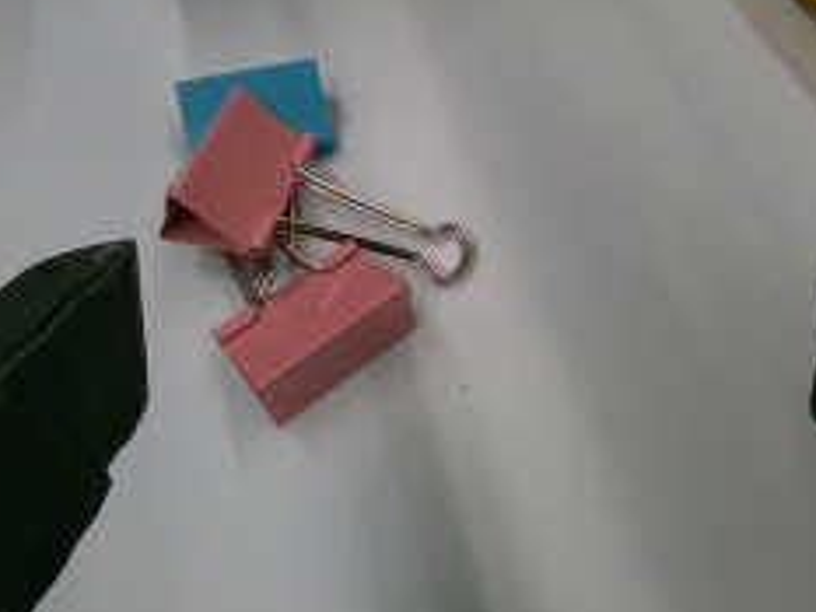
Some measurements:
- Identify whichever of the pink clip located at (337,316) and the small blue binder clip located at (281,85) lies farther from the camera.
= small blue binder clip
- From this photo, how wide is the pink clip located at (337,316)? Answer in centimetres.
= 2.6
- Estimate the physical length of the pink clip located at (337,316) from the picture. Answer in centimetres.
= 4.2
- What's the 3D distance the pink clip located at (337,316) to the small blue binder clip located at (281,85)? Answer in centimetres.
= 7.8
